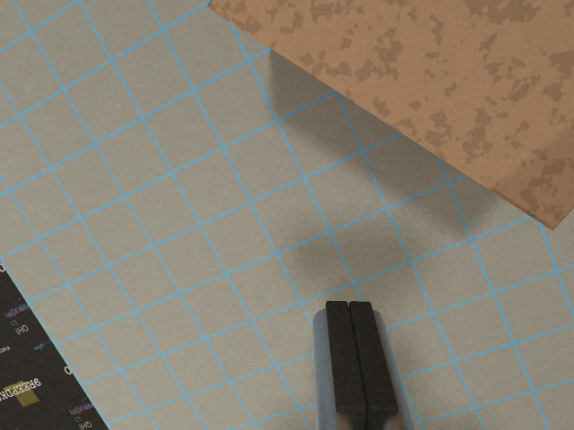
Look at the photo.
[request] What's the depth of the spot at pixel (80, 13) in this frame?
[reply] 17.4 centimeters
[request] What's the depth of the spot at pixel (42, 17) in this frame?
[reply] 17.7 centimeters
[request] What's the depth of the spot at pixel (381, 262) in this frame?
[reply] 18.5 centimeters
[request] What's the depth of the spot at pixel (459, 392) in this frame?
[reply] 19.7 centimeters
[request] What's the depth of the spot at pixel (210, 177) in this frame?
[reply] 18.6 centimeters
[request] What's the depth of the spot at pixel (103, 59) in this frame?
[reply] 17.8 centimeters
